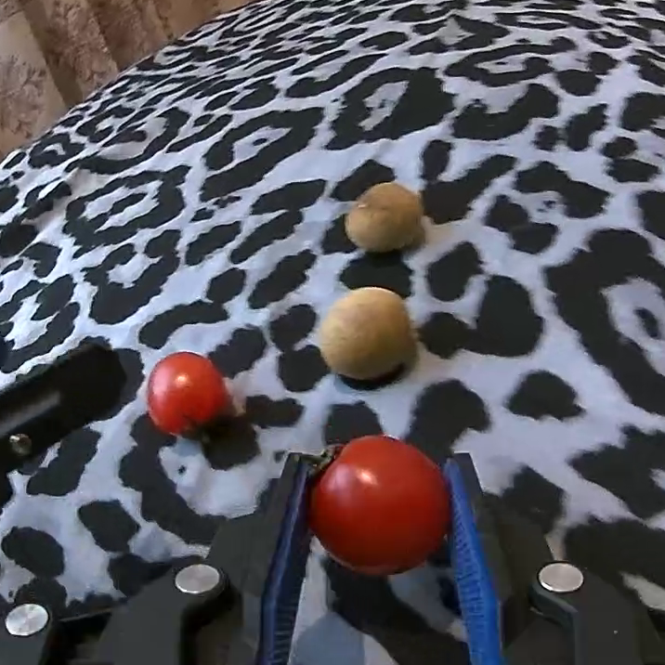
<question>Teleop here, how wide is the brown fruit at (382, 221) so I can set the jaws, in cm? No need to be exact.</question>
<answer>3 centimetres</answer>
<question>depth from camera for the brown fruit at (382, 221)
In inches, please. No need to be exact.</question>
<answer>8 inches</answer>
